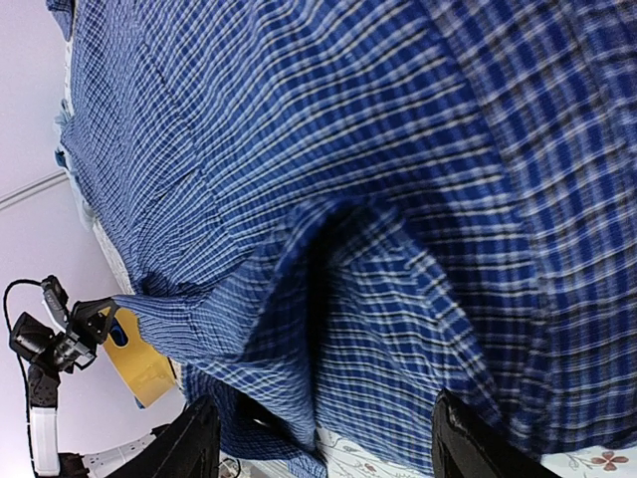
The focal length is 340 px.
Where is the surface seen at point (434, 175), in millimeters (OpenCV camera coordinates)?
(33, -18, 94)

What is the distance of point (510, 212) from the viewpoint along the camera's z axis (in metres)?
0.084

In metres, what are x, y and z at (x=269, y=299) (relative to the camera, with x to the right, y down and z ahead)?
(-0.019, 0.023, 0.124)

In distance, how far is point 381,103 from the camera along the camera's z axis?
94 mm

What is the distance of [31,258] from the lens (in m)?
0.718

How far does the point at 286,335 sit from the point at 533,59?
126 mm

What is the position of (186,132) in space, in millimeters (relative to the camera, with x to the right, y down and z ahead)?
(-71, -56, 166)

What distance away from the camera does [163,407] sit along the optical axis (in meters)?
0.860

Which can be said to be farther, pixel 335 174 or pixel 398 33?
pixel 335 174

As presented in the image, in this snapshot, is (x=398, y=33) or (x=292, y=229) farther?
(x=292, y=229)

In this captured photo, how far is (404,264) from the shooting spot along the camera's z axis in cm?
10.1

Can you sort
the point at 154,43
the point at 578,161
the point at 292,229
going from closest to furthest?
the point at 578,161 < the point at 292,229 < the point at 154,43

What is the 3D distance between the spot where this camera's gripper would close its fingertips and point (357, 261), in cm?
4.9

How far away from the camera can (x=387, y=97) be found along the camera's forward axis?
0.092 metres

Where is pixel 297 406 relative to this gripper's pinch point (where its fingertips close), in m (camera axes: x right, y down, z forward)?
(-0.013, 0.036, 0.070)

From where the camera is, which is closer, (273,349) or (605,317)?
(605,317)

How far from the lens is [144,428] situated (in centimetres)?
80.0

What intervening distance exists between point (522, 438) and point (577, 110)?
111mm

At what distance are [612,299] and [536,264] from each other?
2.6cm

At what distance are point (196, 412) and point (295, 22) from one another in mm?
122

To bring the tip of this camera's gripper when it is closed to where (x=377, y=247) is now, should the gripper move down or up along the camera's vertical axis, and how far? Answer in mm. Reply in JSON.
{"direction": "up", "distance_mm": 49}

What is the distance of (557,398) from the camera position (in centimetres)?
8.7

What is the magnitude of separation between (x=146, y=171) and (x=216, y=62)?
0.411ft

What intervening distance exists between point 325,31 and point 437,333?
0.101 m

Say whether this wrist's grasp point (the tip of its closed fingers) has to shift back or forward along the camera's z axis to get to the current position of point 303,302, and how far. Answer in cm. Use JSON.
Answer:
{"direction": "forward", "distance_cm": 3.7}

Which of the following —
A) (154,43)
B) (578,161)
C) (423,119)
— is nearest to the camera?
(578,161)

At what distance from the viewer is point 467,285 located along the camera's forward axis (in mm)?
102
